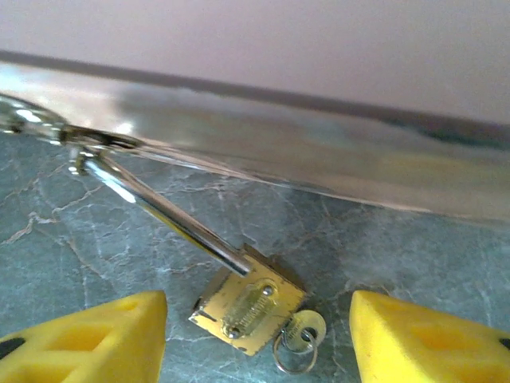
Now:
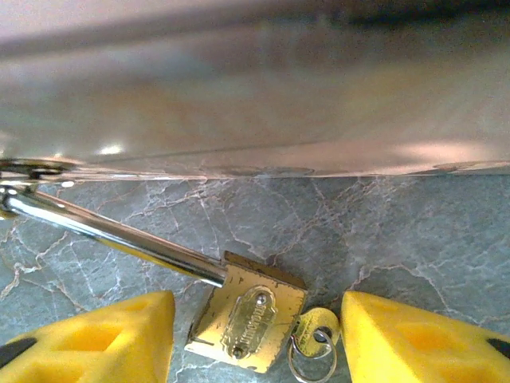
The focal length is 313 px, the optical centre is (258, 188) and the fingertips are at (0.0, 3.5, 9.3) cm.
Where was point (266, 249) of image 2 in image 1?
[268, 248]
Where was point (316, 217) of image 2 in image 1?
[318, 229]
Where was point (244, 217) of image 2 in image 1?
[255, 216]
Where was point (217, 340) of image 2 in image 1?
[221, 317]
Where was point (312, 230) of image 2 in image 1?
[312, 240]
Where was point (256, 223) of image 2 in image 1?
[265, 224]
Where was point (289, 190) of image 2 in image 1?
[300, 201]
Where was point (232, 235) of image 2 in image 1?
[240, 230]
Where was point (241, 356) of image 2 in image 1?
[236, 336]
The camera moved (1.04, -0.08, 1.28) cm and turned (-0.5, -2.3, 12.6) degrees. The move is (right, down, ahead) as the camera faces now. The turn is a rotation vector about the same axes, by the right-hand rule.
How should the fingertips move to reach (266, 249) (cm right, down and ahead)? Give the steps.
Match in image 1: (268, 248)
Lens distortion: small
Corrected for the turn = (268, 248) rotated by (0.5, 2.3, -12.6) degrees = (293, 240)
Parallax in x = 293 − 266 = 27 px
Pixels from centre = 293 − 258 = 35 px
Depth = (focal length × move right − pixels from centre × move ahead) / parallax = (313 × 1.04 − 35 × 1.28) / 27 = (325.52 − 44.8) / 27 = 280.72 / 27 = 10.4 cm
Right of the camera = (x − centre x) × depth / focal length = (266 − 258) × 10.4 / 313 = 0.3 cm
Down from the camera = (y − centre y) × depth / focal length = (249 − 188) × 10.4 / 313 = 2.0 cm
Offset = (right, down, depth) − fingertips = (0.3, 2.0, 10.4) − (0.0, 3.5, 9.3) = (0.3, -1.5, 1.1) cm
Would the fingertips close on that exact spot? no
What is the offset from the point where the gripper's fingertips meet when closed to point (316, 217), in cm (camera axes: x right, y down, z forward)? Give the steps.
Match in image 1: (318, 229)
Lens distortion: small
Corrected for the turn = (318, 229) rotated by (0.5, 2.3, -12.6) degrees = (338, 211)
Parallax in x = 338 − 316 = 22 px
Pixels from centre = 338 − 258 = 80 px
Depth = (focal length × move right − pixels from centre × move ahead) / parallax = (313 × 1.04 − 80 × 1.28) / 22 = (325.52 − 102.4) / 22 = 223.12 / 22 = 10.1 cm
Right of the camera = (x − centre x) × depth / focal length = (316 − 258) × 10.1 / 313 = 1.9 cm
Down from the camera = (y − centre y) × depth / focal length = (217 − 188) × 10.1 / 313 = 0.9 cm
Offset = (right, down, depth) − fingertips = (1.9, 0.9, 10.1) − (0.0, 3.5, 9.3) = (1.9, -2.6, 0.8) cm
Would the fingertips close on that exact spot? no
